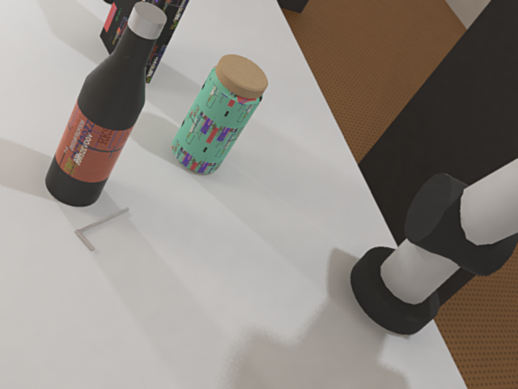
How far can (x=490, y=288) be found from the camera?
2.629 m

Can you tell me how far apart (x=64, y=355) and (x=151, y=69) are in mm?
434

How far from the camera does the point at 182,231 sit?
77.5cm

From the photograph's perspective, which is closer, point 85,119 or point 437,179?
point 85,119

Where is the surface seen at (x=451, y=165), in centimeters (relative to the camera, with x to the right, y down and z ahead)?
(64.0, -9.6, 229.2)

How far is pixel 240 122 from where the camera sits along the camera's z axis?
802mm

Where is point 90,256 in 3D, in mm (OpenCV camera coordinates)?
(-169, 62, 690)

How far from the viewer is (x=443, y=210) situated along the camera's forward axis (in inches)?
28.70

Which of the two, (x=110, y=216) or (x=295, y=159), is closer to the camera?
(x=110, y=216)

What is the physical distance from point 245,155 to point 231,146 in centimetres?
9.1

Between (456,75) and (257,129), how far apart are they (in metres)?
1.522

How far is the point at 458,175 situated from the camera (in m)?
2.261

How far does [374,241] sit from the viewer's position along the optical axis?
0.934 m

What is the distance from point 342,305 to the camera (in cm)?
81.9

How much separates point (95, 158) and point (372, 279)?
1.168 feet

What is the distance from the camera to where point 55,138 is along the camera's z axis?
0.777 metres

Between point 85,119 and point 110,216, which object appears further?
point 110,216
